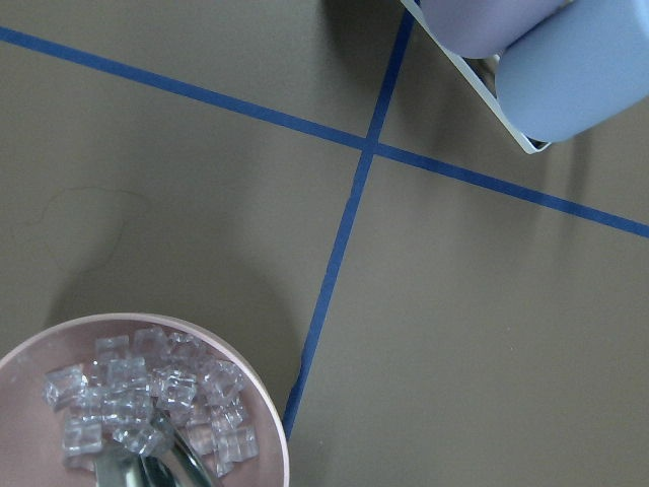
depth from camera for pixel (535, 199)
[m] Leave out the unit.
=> 0.397
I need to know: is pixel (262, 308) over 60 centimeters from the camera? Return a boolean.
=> False
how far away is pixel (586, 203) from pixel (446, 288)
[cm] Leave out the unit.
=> 14.3
